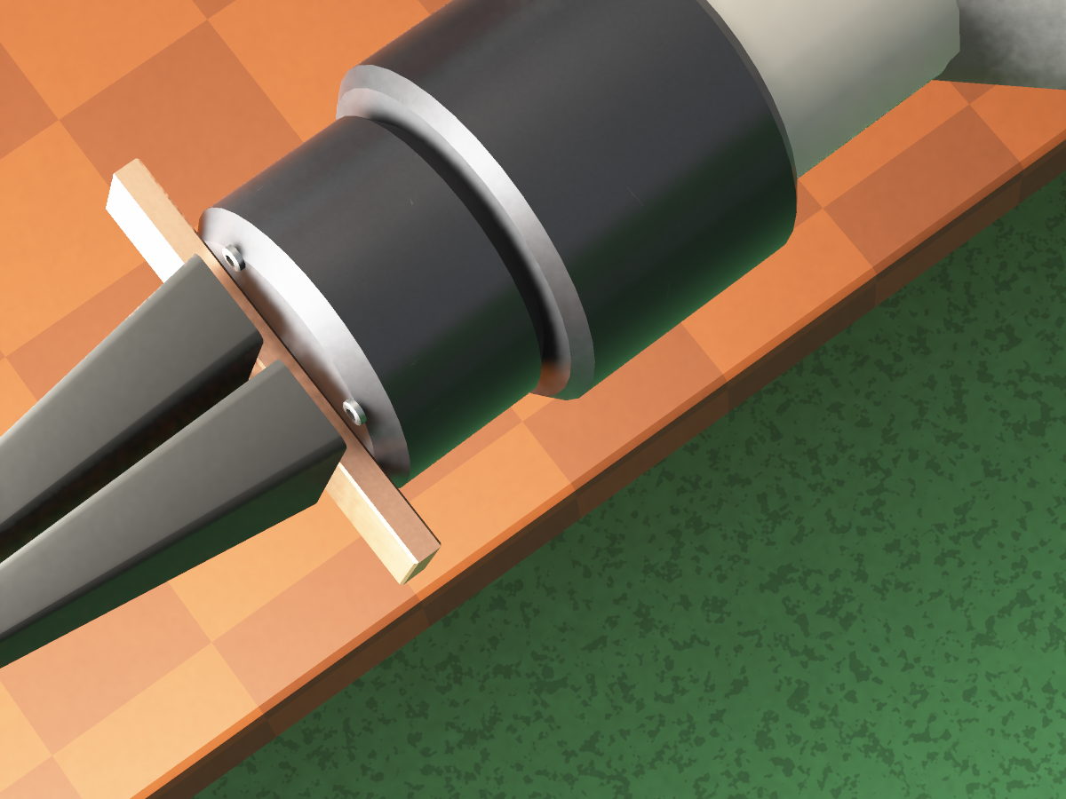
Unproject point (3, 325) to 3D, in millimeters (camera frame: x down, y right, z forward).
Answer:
(-22, -155, 955)

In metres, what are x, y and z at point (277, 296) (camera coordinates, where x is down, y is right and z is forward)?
(-0.018, -0.044, 0.557)

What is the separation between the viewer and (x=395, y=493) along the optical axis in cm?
56.7

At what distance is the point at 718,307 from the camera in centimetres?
94.1

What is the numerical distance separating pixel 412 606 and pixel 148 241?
1.157 ft

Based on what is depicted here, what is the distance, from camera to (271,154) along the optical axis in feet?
3.176

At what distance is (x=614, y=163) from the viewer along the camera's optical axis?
0.564 m

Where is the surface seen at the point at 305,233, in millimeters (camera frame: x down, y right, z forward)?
(-28, -39, 556)

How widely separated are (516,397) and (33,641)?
0.313 feet

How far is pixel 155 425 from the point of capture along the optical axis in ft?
1.825

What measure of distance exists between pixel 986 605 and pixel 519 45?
3.449ft

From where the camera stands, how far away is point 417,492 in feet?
3.046

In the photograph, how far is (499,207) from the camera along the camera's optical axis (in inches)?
22.08

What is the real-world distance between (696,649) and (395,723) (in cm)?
15.0

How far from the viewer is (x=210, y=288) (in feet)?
1.828

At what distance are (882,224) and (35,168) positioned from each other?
0.252 m

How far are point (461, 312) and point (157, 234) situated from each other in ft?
0.186

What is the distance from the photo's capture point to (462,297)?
0.560 meters
